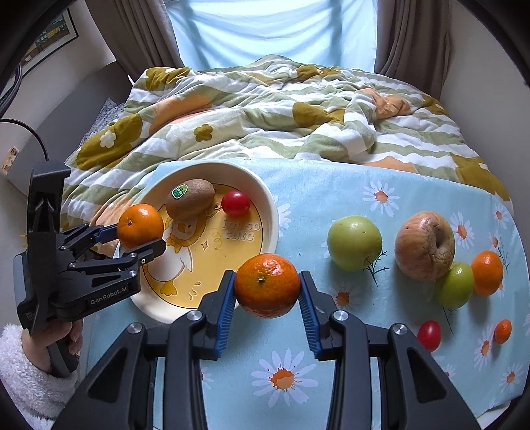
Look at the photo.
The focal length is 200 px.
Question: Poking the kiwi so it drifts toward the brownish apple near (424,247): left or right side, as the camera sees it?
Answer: left

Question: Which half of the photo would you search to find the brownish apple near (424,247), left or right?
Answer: right

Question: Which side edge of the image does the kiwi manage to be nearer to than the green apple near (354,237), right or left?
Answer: left

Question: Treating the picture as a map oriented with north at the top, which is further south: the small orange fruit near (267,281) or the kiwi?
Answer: the small orange fruit

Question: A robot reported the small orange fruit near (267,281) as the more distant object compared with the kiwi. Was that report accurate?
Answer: no

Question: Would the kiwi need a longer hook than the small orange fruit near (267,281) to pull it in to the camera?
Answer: yes

